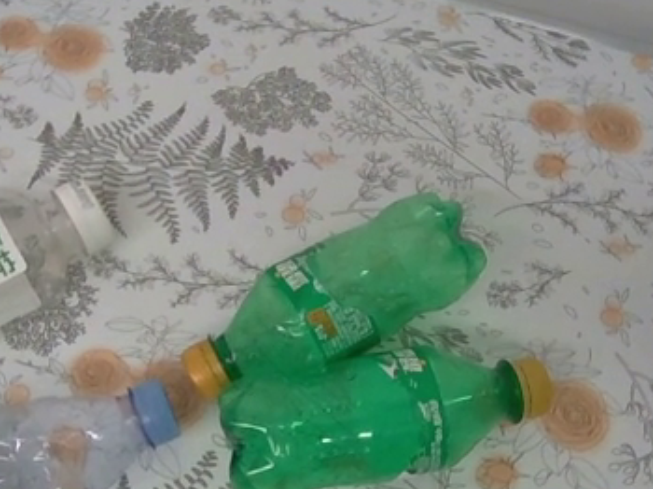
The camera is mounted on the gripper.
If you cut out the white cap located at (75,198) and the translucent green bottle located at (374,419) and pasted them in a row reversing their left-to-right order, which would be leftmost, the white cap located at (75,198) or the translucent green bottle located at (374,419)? the translucent green bottle
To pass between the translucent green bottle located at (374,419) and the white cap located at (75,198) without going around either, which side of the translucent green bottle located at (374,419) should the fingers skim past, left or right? left
